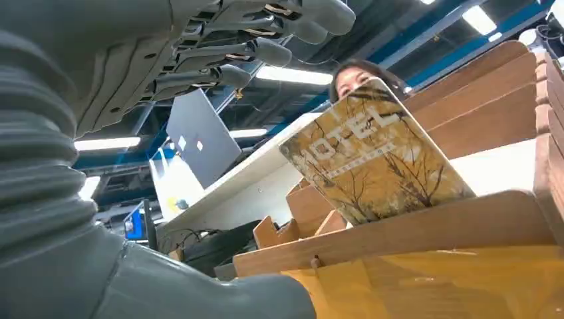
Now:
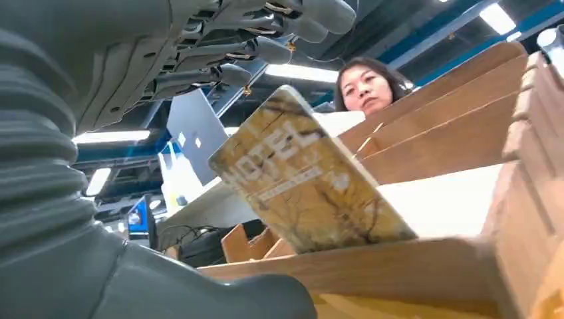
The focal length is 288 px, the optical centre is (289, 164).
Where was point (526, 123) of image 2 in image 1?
[548, 105]
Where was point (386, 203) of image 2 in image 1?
[450, 168]
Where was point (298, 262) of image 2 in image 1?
[355, 232]
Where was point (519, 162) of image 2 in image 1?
[550, 134]
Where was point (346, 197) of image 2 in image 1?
[414, 167]
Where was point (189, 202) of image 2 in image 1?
[190, 205]
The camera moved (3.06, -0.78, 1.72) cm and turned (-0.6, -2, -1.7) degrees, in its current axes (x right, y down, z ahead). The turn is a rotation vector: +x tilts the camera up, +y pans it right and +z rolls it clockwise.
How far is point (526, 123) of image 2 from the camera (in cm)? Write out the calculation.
In image 1: (548, 105)
Lens distortion: small
With the camera's turn undone = (548, 105) rotated by (0.6, 2, 1.7) degrees = (569, 108)
Disparity in x = 569 - 526 = 43 px
Pixels from centre = 569 - 289 = 280 px
Depth = (focal length × move right - pixels from centre × move ahead) / disparity = (288 × 3.06 - 280 × 1.72) / 43 = (881.28 - 481.6) / 43 = 399.68 / 43 = 9.3 cm
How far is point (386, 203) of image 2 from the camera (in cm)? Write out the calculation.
In image 1: (450, 168)
Lens distortion: small
With the camera's turn undone = (450, 168) rotated by (0.6, 2, 1.7) degrees = (463, 170)
Disparity in x = 463 - 386 = 77 px
Pixels from centre = 463 - 289 = 174 px
Depth = (focal length × move right - pixels from centre × move ahead) / disparity = (288 × 3.06 - 174 × 1.72) / 77 = (881.28 - 299.28) / 77 = 582 / 77 = 7.6 cm
